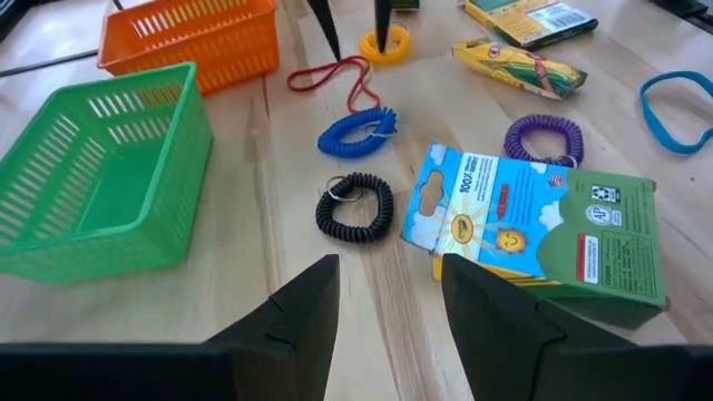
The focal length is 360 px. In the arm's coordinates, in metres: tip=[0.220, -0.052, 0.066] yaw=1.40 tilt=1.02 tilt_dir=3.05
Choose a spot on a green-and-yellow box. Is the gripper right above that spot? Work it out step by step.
Green-and-yellow box: at (524, 228)
Going straight down, the gripper lands at: (405, 348)
Error right in the image ~ 0.062 m
Error up in the image ~ 0.046 m
Image right, in the arm's axes = (cos(yaw), sin(yaw)) = (cos(1.40), sin(1.40)) = (0.170, 0.985)
Image up, in the arm's axes = (-sin(yaw), cos(yaw)) = (-0.985, 0.170)
Move = error right * image right + error up * image up = 0.062 * (0.170, 0.985) + 0.046 * (-0.985, 0.170) = (-0.035, 0.069) m
Target = tip + move = (0.220, -0.052) + (-0.035, 0.069) = (0.185, 0.017) m
Distance to move = sqrt((-0.035)**2 + 0.069**2) = 0.077 m
Lined up (within 0.02 m)? 0.077 >= 0.02, so no
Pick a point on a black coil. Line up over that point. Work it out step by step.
Black coil: at (355, 207)
Going straight down, the gripper lands at: (405, 348)
Error right in the image ~ -0.024 m
Error up in the image ~ 0.088 m
Image right, in the arm's axes = (cos(yaw), sin(yaw)) = (cos(1.40), sin(1.40)) = (0.170, 0.985)
Image up, in the arm's axes = (-sin(yaw), cos(yaw)) = (-0.985, 0.170)
Move = error right * image right + error up * image up = -0.024 * (0.170, 0.985) + 0.088 * (-0.985, 0.170) = (-0.091, -0.009) m
Target = tip + move = (0.220, -0.052) + (-0.091, -0.009) = (0.129, -0.061) m
Distance to move = sqrt((-0.091)**2 + (-0.009)**2) = 0.091 m
Already lined up (within 0.02 m)? 0.091 >= 0.02, so no
